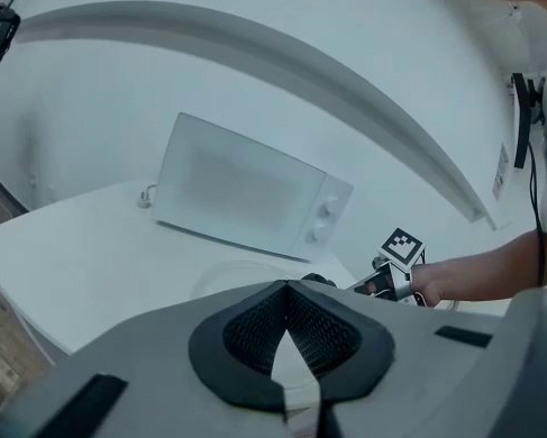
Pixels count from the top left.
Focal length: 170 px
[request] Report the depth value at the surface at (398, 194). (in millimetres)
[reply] Around 921 millimetres
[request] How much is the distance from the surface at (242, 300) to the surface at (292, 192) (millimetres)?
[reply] Around 333 millimetres
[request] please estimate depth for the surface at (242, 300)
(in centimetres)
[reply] Around 8.3 centimetres
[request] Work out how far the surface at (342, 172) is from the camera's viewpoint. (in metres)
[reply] Around 0.823 metres
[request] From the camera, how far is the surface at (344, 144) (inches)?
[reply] Around 30.4 inches
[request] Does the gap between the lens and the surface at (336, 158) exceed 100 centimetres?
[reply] No
